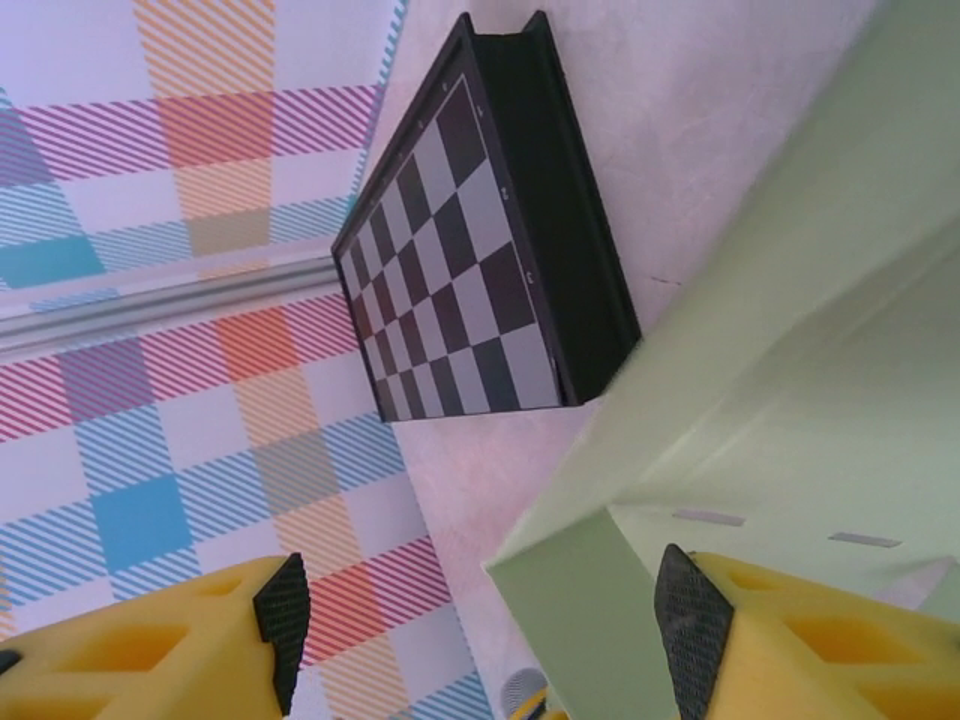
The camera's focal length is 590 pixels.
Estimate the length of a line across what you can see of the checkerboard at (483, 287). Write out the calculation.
Actual size ≈ 17.5 cm
Endpoints: (423, 85), (520, 409)
Apparent size = √((520 - 423)² + (409 - 85)²) = 338 px
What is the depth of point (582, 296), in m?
0.27
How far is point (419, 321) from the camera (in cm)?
41.3
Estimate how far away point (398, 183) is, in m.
0.38
